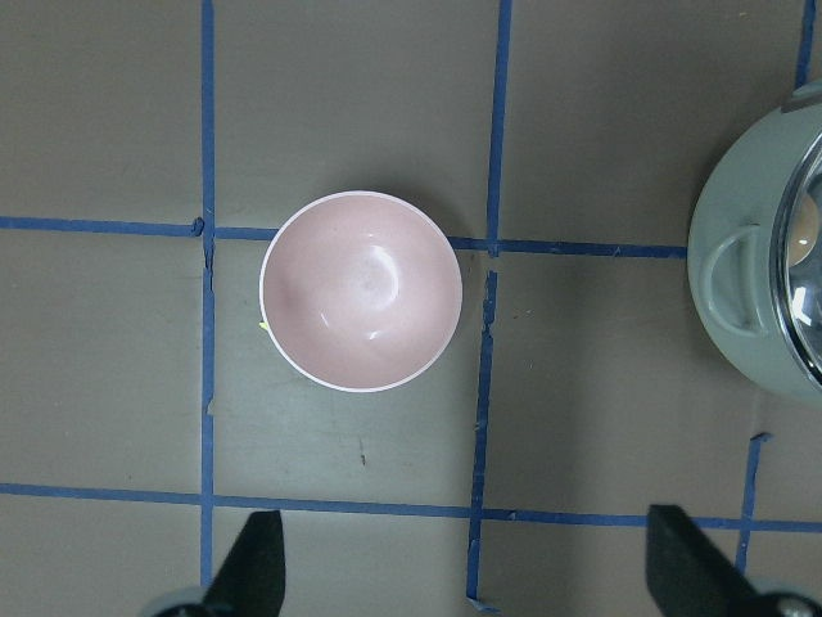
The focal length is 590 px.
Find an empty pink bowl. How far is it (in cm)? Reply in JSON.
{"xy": [362, 291], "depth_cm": 49.9}
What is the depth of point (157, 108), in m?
0.49
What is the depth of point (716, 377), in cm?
51.2
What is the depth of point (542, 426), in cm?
52.0
